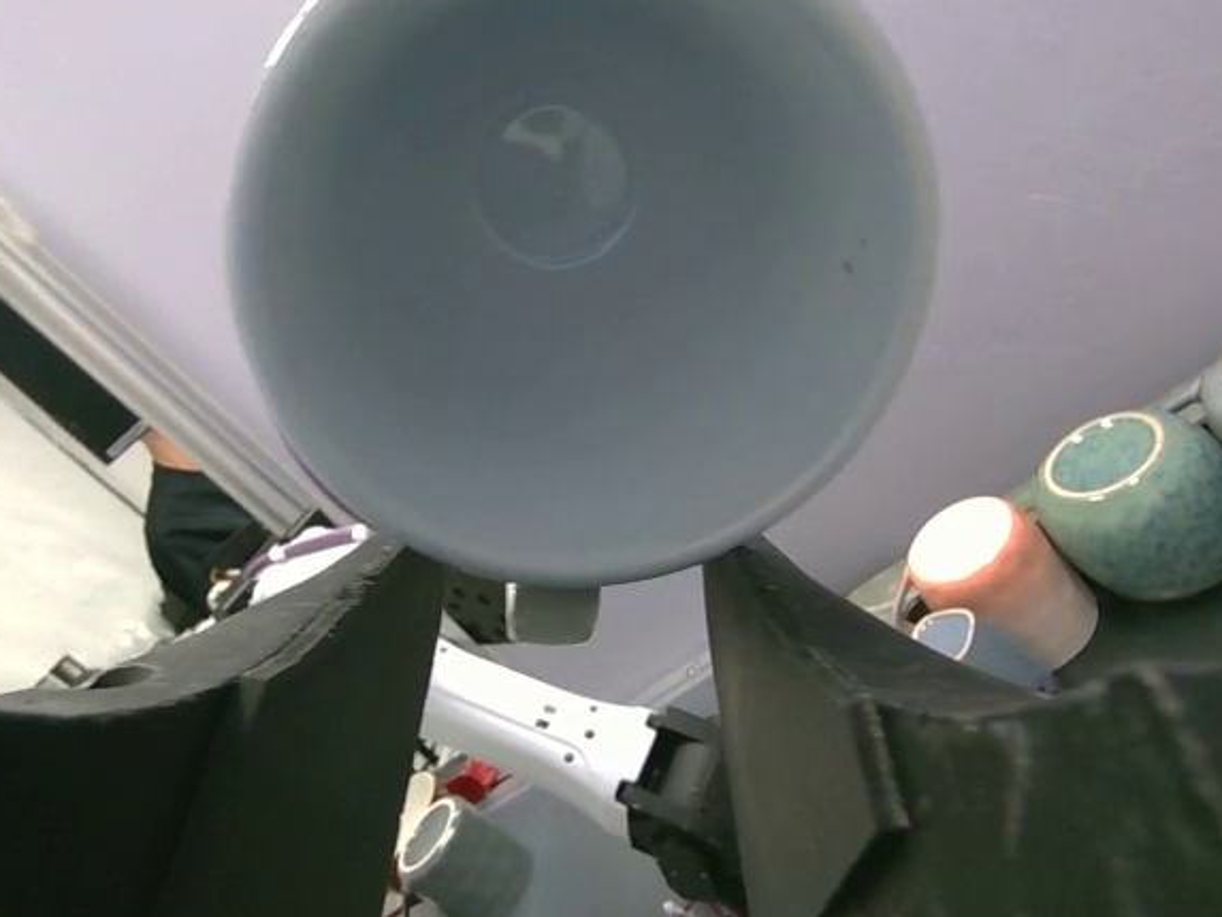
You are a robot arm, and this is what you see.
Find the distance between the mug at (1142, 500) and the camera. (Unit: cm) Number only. 46.8
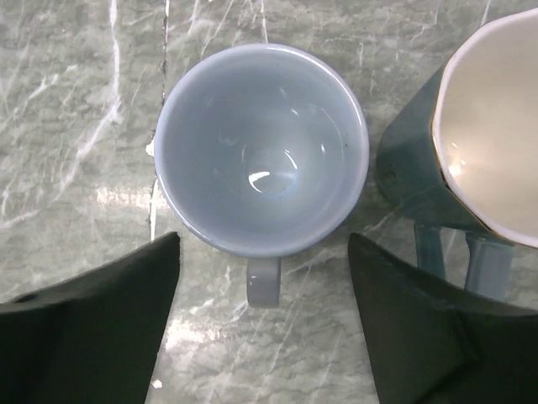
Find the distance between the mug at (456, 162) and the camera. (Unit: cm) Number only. 21.3
